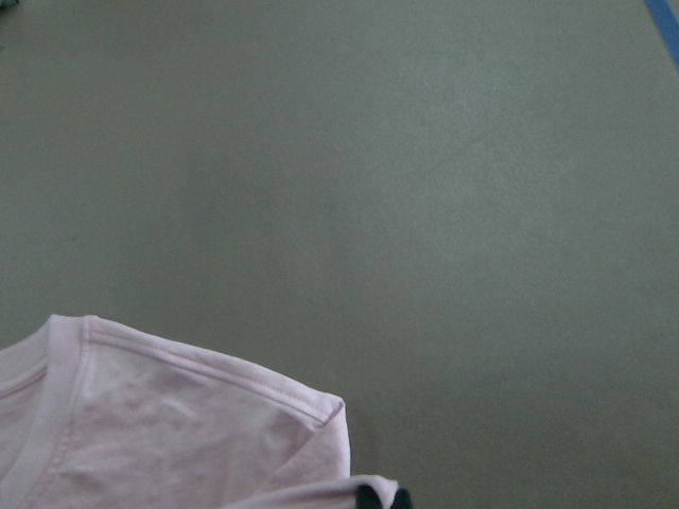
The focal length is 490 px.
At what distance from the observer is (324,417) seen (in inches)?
8.29

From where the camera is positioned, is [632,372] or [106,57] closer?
[632,372]

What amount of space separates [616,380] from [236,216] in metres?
0.189

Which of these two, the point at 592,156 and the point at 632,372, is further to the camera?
the point at 592,156

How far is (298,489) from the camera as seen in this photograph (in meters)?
0.197

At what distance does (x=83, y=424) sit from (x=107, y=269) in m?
0.077

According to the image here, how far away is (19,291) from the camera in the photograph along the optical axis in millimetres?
264

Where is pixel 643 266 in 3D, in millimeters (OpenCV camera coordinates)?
(130, 6, 210)

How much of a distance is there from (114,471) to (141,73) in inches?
8.90

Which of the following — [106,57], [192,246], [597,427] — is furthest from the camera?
[106,57]

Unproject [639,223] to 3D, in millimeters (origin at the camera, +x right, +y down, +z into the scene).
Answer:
(132, -13, 217)

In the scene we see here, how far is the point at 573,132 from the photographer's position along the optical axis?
0.238 meters

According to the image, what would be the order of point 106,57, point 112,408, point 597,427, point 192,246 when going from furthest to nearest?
point 106,57 > point 192,246 > point 112,408 > point 597,427

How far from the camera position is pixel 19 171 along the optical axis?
11.60 inches

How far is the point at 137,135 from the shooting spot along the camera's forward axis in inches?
11.29

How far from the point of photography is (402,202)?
241mm

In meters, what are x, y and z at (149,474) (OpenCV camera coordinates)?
(-0.084, 0.098, 0.216)

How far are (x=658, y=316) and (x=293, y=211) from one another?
0.169m

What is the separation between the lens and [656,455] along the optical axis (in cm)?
18.5

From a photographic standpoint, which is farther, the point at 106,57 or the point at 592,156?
the point at 106,57

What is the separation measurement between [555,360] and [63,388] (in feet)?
0.747

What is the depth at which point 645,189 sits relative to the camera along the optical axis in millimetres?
221

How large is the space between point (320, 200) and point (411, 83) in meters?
0.083
